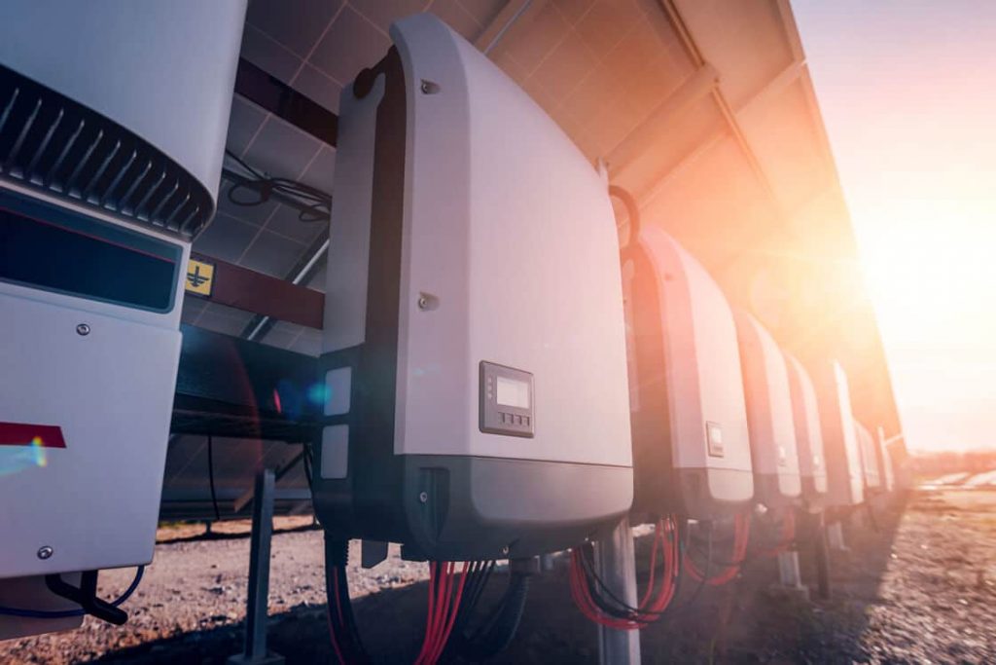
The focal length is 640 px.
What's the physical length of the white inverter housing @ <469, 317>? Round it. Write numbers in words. seventy-two centimetres
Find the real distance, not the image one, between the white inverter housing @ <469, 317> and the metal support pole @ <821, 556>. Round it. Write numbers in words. two hundred fifty-one centimetres
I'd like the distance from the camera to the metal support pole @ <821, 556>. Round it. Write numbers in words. two hundred sixty-six centimetres
